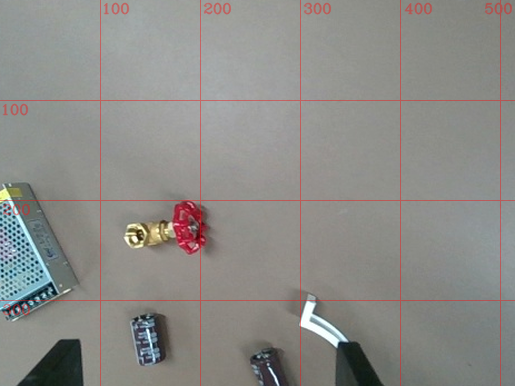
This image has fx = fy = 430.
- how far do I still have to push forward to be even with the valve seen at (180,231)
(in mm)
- About 237 mm
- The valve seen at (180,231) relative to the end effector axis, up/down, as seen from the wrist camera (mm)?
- Up by 13 mm
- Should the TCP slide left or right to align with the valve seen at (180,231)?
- Left
